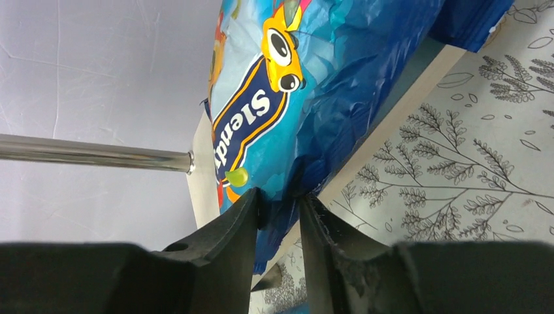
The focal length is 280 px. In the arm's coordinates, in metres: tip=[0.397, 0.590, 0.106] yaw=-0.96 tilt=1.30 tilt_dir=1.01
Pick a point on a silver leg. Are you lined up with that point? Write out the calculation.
Silver leg: pixel (25, 148)
Where the gripper would land if it went straight down: (384, 201)
Gap right in the picture ≈ -0.222 m
Gap up in the picture ≈ 0.054 m
Picture right, in the arm's axes = (cos(yaw), sin(yaw)) = (cos(-0.96), sin(-0.96)) = (0.574, -0.819)
Picture up, in the arm's axes = (-sin(yaw), cos(yaw)) = (0.819, 0.574)
Move = gap right * picture right + gap up * picture up = -0.222 * (0.574, -0.819) + 0.054 * (0.819, 0.574) = (-0.083, 0.213) m
Goal = tip + move = (0.397, 0.590) + (-0.083, 0.213) = (0.314, 0.803) m
Length of the move = sqrt((-0.083)^2 + 0.213^2) = 0.229 m
Lined up (within 0.02 m)? 0.229 >= 0.02, so no
